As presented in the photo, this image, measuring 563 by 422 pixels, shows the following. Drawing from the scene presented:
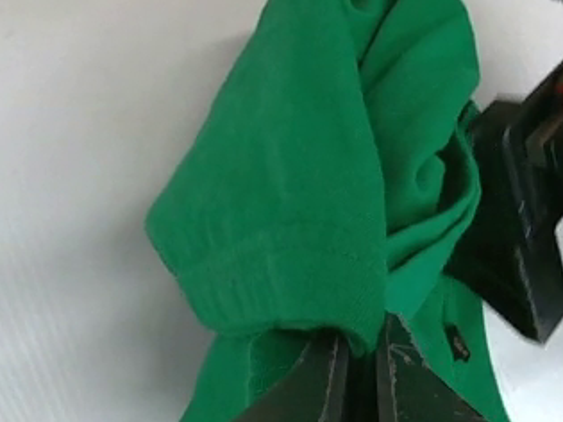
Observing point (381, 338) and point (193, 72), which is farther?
point (193, 72)

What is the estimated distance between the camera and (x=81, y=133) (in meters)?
0.331

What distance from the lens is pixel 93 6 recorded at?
0.337 meters

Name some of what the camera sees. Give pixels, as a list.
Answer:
- green shirt [313,181]

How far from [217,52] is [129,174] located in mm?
70

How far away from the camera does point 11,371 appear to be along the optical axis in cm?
31.8

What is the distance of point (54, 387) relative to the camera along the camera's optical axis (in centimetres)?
31.9

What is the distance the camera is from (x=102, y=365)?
322 mm

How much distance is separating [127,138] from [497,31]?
192 mm

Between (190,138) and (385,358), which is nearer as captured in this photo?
(385,358)

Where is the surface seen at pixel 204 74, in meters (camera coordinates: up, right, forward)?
(0.064, -0.035, 0.339)

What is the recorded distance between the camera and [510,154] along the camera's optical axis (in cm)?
21.4

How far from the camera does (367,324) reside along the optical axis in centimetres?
12.5

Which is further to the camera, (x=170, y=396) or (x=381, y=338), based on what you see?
(x=170, y=396)

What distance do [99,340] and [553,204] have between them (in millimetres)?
205

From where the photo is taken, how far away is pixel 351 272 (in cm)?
13.3

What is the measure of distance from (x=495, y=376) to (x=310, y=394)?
272 mm

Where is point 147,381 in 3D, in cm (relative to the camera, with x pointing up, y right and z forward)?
(-7.7, -6.0, 32.3)
